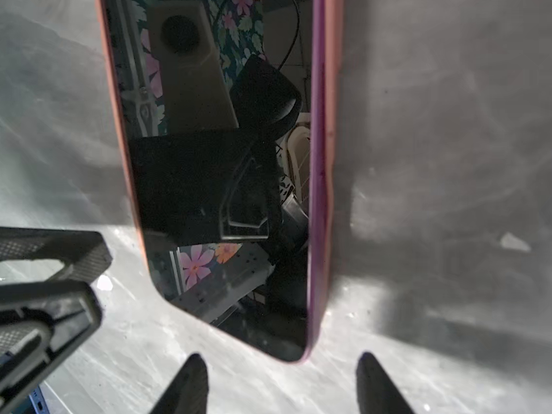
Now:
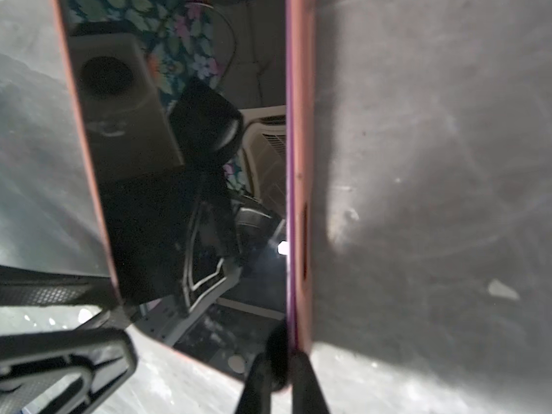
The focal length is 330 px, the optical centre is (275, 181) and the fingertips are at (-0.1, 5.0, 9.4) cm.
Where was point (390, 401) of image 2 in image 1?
[402, 356]
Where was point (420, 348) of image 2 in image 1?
[432, 302]
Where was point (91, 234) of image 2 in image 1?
[114, 201]
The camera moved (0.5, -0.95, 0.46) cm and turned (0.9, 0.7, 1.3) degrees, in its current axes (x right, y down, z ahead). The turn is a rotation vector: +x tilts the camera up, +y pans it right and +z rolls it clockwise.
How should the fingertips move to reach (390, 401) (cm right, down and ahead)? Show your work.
Match in image 1: (402, 356)
Lens distortion: small
Corrected for the turn = (402, 356) rotated by (-0.9, -0.7, -1.3) degrees = (402, 359)
Shift in y = 359 - 401 = -42 px
Pixels from centre = 359 - 181 = 178 px
Depth = (focal length * move down - pixels from centre * move ahead) / shift = (330 * (-0.95) - 178 * 0.46) / (-42) = (-313.5 - 81.88) / (-42) = -395.38 / (-42) = 9.4 cm
Right of the camera ~ 3.3 cm
Down from the camera ~ 5.9 cm
From the fingertips = (right, down, depth) - fingertips = (3.3, 5.9, 9.4) - (-0.1, 5.0, 9.4) = (3.4, 0.9, 0.0) cm
Would closing now pinch that exact spot? maybe
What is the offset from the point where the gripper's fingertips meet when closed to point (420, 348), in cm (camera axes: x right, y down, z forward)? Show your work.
Match in image 1: (432, 302)
Lens distortion: small
Corrected for the turn = (432, 302) rotated by (-0.9, -0.7, -1.3) degrees = (431, 304)
Shift in y = 304 - 348 = -44 px
Pixels from centre = 304 - 181 = 123 px
Depth = (focal length * move down - pixels from centre * move ahead) / shift = (330 * (-0.95) - 123 * 0.46) / (-44) = (-313.5 - 56.58) / (-44) = -370.08 / (-44) = 8.4 cm
Right of the camera ~ 3.7 cm
Down from the camera ~ 4.0 cm
From the fingertips = (right, down, depth) - fingertips = (3.7, 4.0, 8.4) - (-0.1, 5.0, 9.4) = (3.8, -1.0, -1.0) cm
Would closing now pinch that exact spot? maybe
